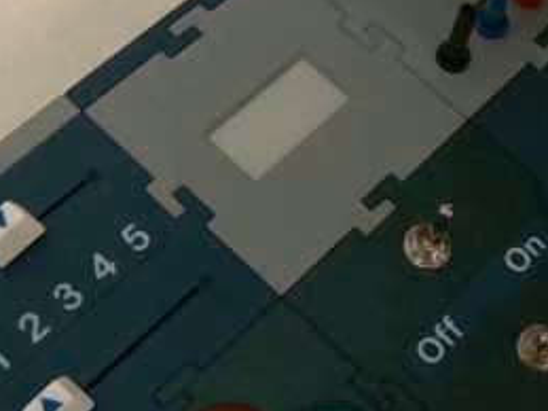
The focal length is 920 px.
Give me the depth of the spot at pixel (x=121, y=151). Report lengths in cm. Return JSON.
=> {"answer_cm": 34}
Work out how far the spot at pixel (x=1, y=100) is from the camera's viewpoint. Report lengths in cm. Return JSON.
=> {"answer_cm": 44}
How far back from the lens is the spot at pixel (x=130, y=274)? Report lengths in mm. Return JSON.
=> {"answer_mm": 315}
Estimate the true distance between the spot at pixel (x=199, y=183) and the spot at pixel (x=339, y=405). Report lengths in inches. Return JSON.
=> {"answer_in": 4}
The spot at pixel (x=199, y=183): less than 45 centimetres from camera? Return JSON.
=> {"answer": true}
